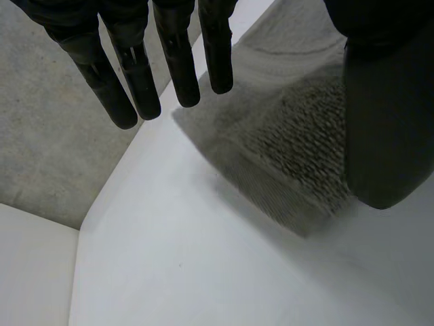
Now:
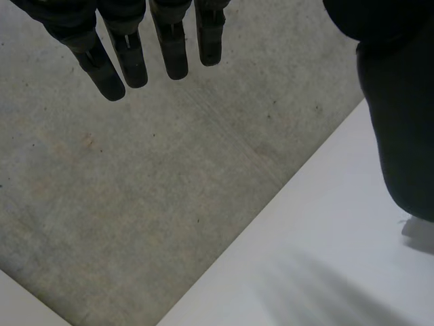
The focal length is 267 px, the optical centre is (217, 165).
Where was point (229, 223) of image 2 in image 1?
[156, 68]
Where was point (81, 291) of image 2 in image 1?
[0, 169]
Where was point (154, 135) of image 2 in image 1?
out of view
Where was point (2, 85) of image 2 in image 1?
out of view
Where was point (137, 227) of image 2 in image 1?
[45, 84]
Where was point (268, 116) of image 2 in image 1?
out of view
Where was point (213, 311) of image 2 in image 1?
[150, 144]
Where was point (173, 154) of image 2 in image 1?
out of view
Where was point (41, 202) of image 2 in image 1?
out of view
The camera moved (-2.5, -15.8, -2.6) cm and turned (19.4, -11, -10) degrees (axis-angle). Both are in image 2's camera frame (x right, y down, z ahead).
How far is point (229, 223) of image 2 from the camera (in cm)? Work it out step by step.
In image 1: (156, 68)
Lens distortion: small
With the camera's turn undone = (156, 68) rotated by (-19.4, 11, 10) degrees = (219, 159)
Disparity in y = 159 - 223 = -64 px
Pixels from centre = 159 - 165 = -6 px
Depth = (focal length * move down - pixels from centre * move ahead) / disparity = (267 * (-15.8) - (-6) * (-2.6)) / (-64) = (-4218.6 - 15.6) / (-64) = -4234.2 / (-64) = 66.2 cm
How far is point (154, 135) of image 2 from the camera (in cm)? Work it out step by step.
In image 1: out of view, so can't triangulate
Estimated depth: about 61.9 cm
